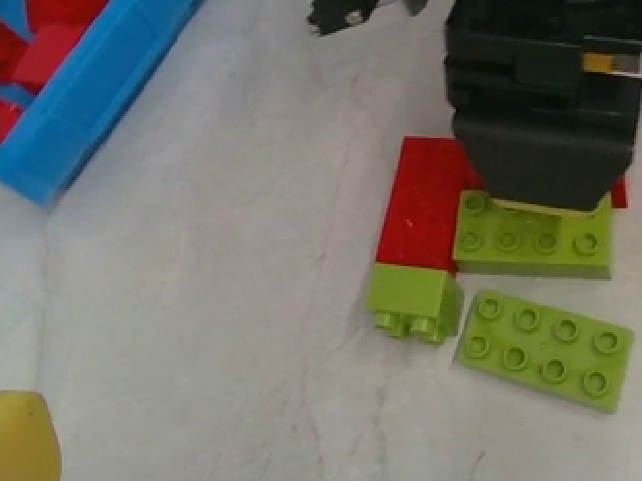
Input: Does nudging the lime green brick seen at (412, 301) on its left side, as the camera sees it, move it farther or closer, relative to the lime green lego seen at (571, 355)?
Output: closer
Input: From this camera angle, which side of the lime green brick seen at (412, 301) should you search to find the lime green lego seen at (571, 355): left or right?
Output: right
